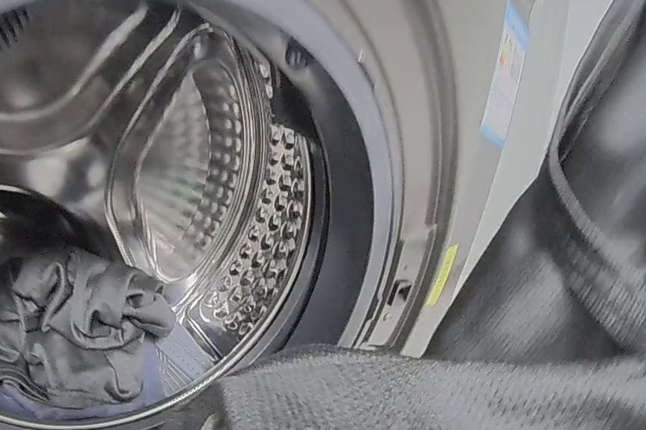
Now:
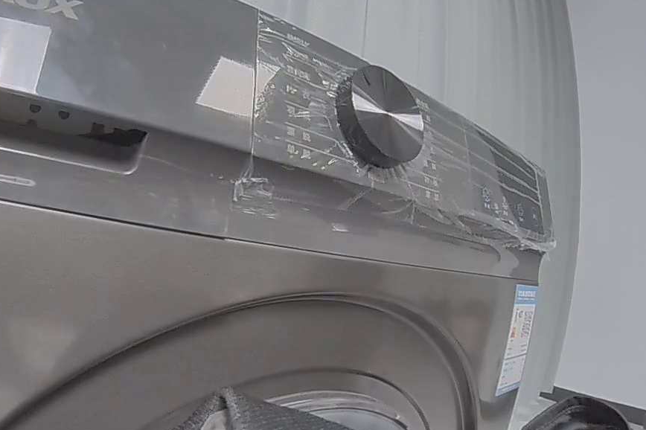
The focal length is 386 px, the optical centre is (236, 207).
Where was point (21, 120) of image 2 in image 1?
out of view
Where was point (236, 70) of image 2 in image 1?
out of view
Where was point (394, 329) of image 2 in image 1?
out of view
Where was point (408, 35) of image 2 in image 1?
out of view
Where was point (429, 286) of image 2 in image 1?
out of view
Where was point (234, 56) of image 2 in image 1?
out of view
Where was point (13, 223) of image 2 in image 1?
out of view
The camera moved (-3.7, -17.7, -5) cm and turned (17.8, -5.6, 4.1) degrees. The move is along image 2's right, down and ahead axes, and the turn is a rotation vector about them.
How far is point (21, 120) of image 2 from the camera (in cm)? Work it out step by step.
Match in image 1: out of view, so can't triangulate
Depth ≈ 13.9 cm
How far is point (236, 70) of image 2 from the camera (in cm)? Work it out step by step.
Match in image 1: out of view, so can't triangulate
Depth ≈ 17.8 cm
